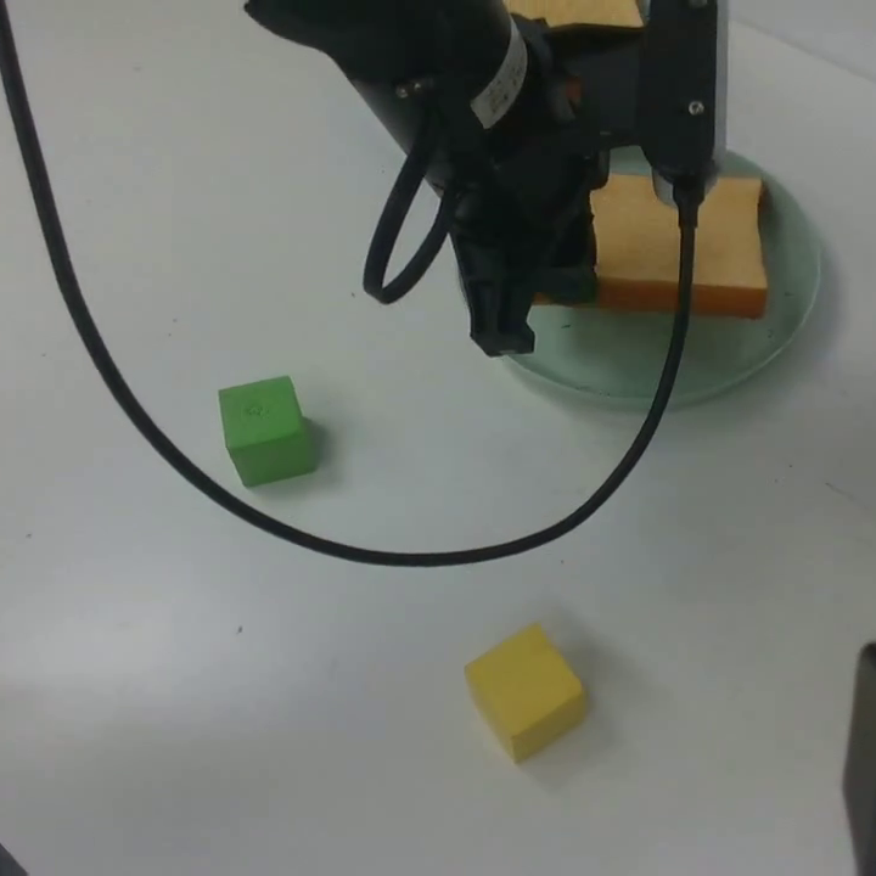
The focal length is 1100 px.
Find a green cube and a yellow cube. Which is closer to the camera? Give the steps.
Green cube: pixel (269, 442), depth: about 50.6 cm
Yellow cube: pixel (528, 695), depth: about 43.2 cm
Compare the depths: 43.2 < 50.6
Closer: yellow cube
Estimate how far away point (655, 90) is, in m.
0.401
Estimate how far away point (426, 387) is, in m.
0.557
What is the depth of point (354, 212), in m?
0.627
